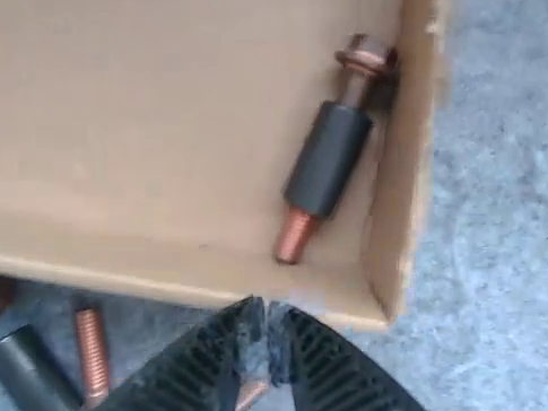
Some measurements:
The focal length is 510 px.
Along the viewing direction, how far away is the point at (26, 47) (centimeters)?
Looks like 17.9 centimeters.
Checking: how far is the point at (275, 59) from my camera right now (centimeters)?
Roughly 17.3 centimeters from the viewpoint.
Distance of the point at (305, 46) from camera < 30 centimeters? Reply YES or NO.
YES
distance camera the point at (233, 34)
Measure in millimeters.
It's roughly 173 millimeters from the lens.
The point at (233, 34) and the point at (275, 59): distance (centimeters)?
approx 1.6 centimeters
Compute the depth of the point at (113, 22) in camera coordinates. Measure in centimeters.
The depth is 17.6 centimeters.
